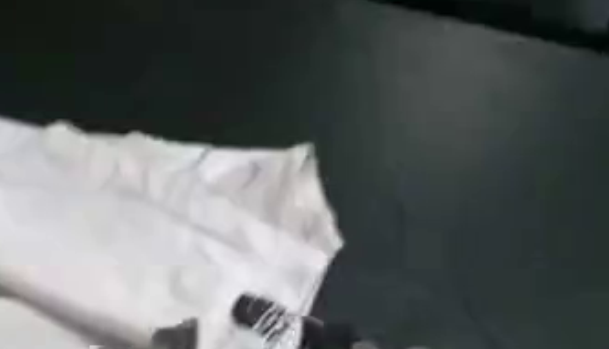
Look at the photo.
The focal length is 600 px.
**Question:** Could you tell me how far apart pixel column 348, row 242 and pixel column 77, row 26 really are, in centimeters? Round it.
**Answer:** About 29 centimeters

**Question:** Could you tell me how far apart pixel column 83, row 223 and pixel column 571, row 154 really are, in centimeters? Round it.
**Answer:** About 33 centimeters

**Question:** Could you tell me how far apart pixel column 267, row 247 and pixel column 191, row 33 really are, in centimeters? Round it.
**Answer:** About 24 centimeters

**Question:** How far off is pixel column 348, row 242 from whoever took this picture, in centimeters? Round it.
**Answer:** About 33 centimeters

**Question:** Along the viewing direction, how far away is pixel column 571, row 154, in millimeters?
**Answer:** About 436 millimeters

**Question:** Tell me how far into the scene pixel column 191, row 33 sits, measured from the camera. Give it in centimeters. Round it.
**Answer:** About 48 centimeters

